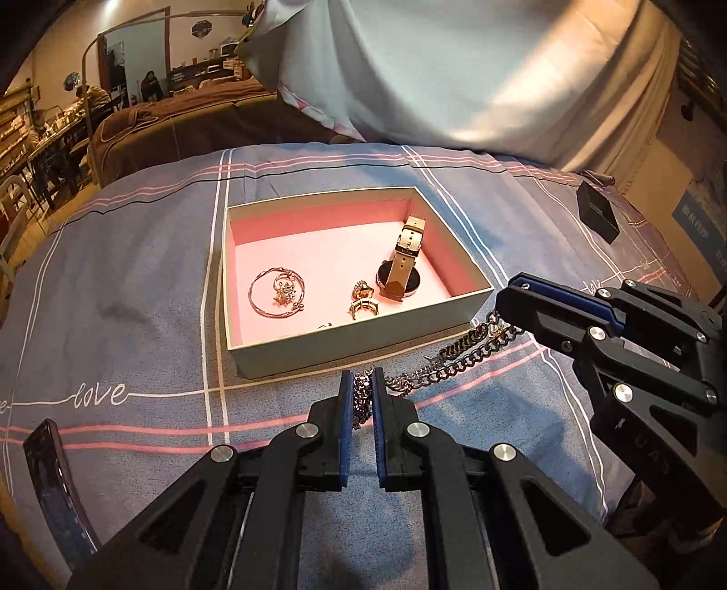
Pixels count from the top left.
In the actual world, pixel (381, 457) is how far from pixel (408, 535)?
125 millimeters

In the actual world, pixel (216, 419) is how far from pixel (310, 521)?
95 millimeters

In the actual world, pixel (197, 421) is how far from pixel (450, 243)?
258 millimeters

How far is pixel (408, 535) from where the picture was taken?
132 millimeters

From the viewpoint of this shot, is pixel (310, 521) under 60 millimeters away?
nope

